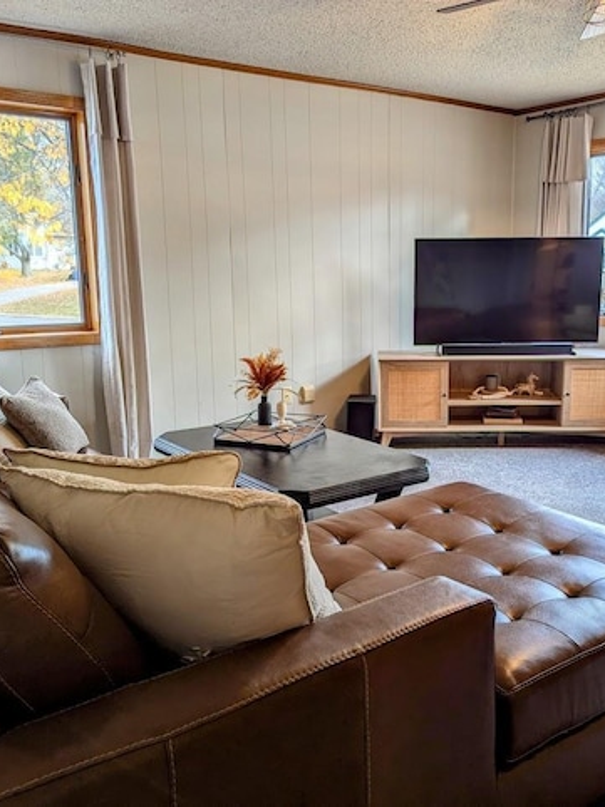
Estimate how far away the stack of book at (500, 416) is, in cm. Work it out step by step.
Opposite edges: (483, 417), (522, 417)
Physical size ≈ 27.4 cm
Size in the image = 522 - 483 = 39 px
Focal length ≈ 730 px
Distance = focal length × physical size / size in the image = 730 × 27.4 / 39 = 512.9 cm
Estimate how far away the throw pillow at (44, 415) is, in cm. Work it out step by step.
Opposite edges: (28, 378), (76, 453)
Physical size ≈ 30.5 cm
Size in the image = √((76 - 28)² + (453 - 378)²) = 89 px
Distance = focal length × physical size / size in the image = 730 × 30.5 / 89 = 250.2 cm
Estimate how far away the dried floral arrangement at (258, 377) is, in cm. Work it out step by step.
Opposite edges: (239, 379), (287, 379)
Physical size ≈ 20.8 cm
Size in the image = 287 - 239 = 48 px
Distance = focal length × physical size / size in the image = 730 × 20.8 / 48 = 316.3 cm
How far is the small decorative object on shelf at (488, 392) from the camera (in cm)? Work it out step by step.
Opposite edges: (471, 392), (512, 392)
Physical size ≈ 28.6 cm
Size in the image = 512 - 471 = 41 px
Distance = focal length × physical size / size in the image = 730 × 28.6 / 41 = 509.2 cm
